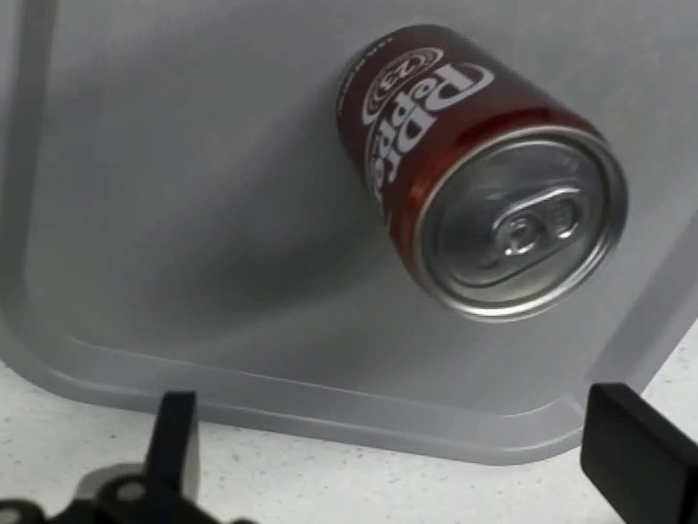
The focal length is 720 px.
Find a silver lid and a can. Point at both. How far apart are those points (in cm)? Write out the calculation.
Silver lid: pixel (523, 219), depth ≈ 17.9 cm
Can: pixel (492, 177), depth ≈ 17.3 cm
Difference across the image ≈ 1.3 cm
Depth difference = 17.9 − 17.3 = 0.6 cm
Distance = √(difference across the image² + depth difference²) = √(1.3² + 0.6²) = 1.4 cm
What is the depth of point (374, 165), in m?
0.212
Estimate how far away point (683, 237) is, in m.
0.309
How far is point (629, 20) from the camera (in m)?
0.256
